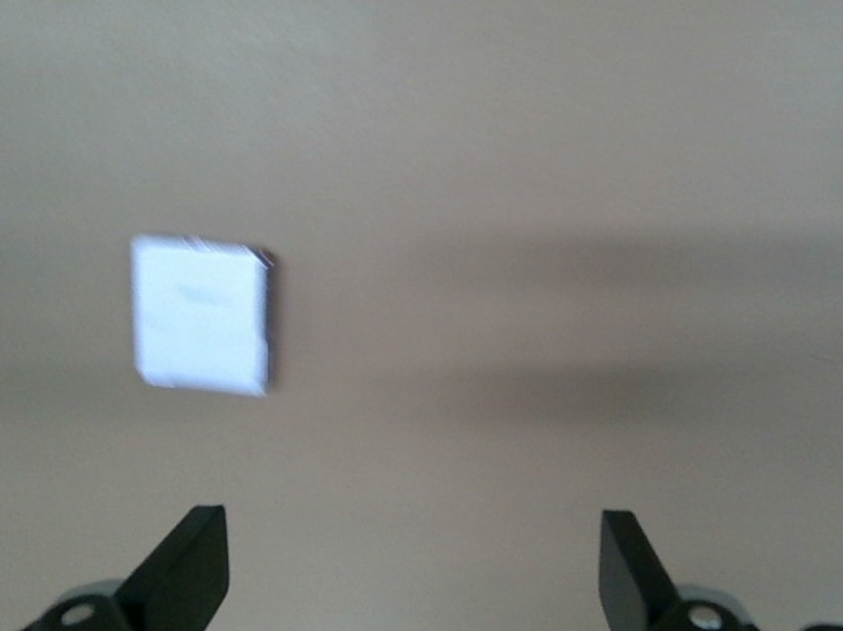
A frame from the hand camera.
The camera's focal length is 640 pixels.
the small white tag_width	80 mm
the small white tag depth from viewpoint	371 mm
